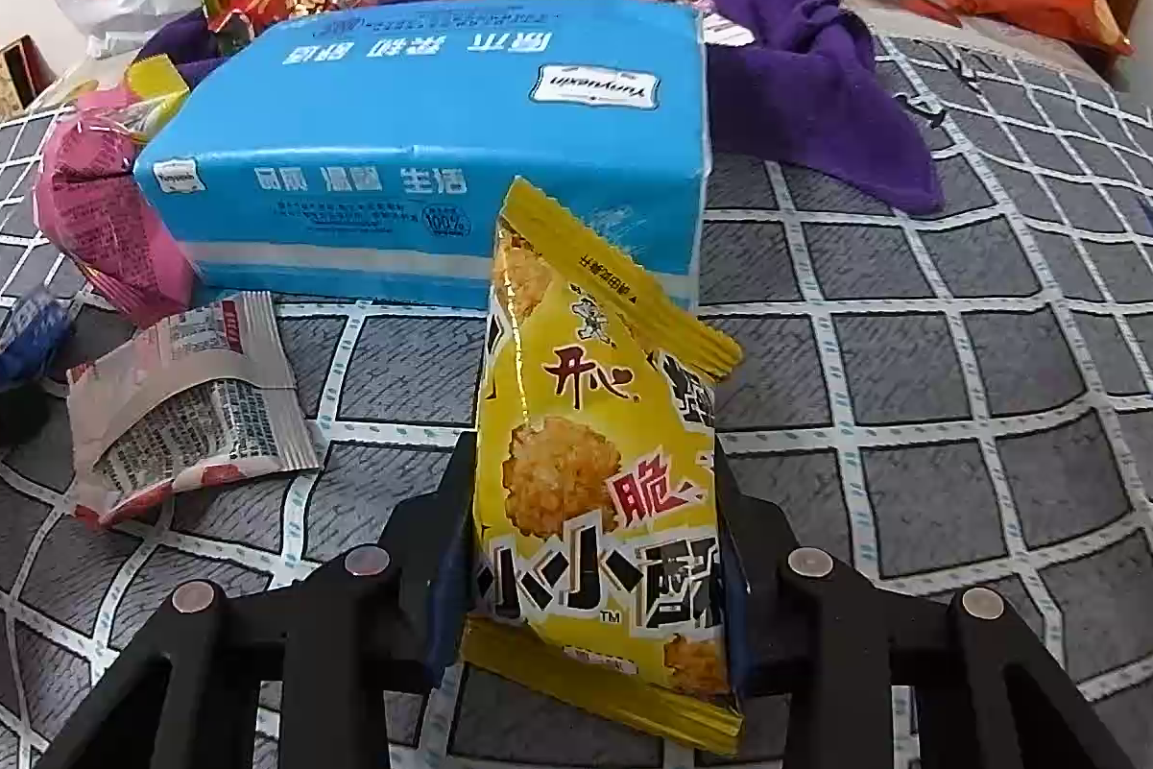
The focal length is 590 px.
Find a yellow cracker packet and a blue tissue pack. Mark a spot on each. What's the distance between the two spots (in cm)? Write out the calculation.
Yellow cracker packet: at (595, 415), depth ≈ 8.8 cm
Blue tissue pack: at (349, 158), depth ≈ 11.9 cm
Gap in the image plane ≈ 7.1 cm
Depth gap = 11.9 - 8.8 = 3.1 cm
Straight-line distance = sqrt(gap in the image plane^2 + depth gap^2) = sqrt(7.1^2 + 3.1^2) = 7.7 cm
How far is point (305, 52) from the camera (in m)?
0.14
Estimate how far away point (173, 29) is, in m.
0.24
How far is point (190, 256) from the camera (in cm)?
15.4
